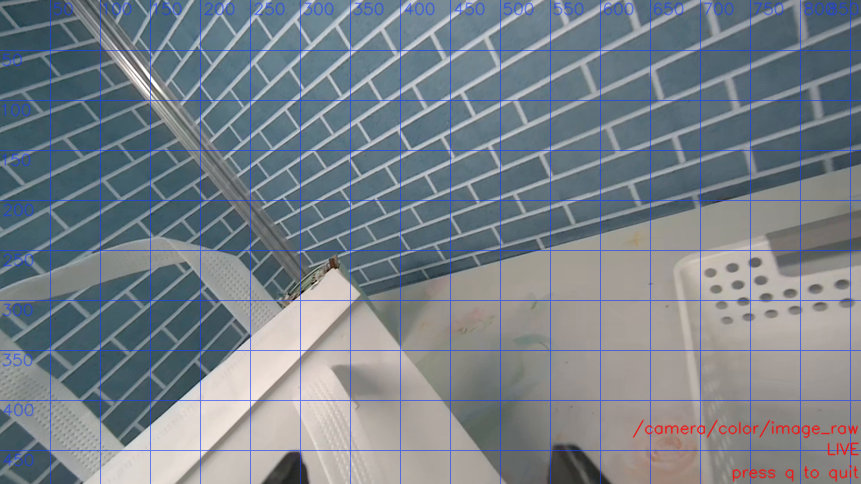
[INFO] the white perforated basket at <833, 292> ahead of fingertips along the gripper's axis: 191 millimetres
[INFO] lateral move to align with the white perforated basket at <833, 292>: 307 millimetres to the right
